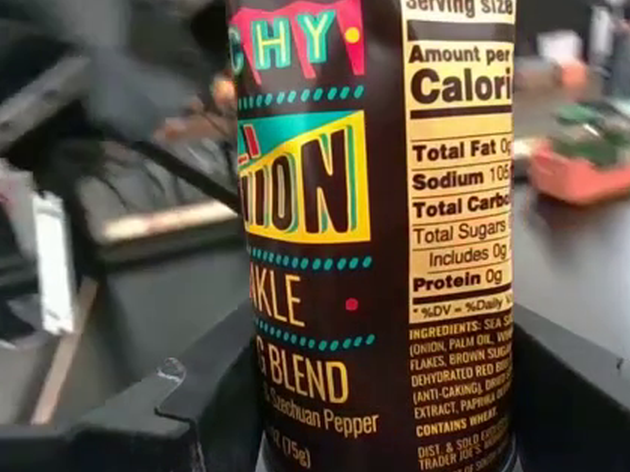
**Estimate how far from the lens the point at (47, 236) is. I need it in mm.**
514 millimetres.

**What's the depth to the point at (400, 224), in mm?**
68 millimetres.

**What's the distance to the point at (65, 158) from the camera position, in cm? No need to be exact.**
21 centimetres.

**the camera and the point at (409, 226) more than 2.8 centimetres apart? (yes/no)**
Yes.

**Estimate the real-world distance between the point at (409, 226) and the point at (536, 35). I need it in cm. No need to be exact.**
566 centimetres.

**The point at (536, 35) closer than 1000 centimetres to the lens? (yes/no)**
Yes.

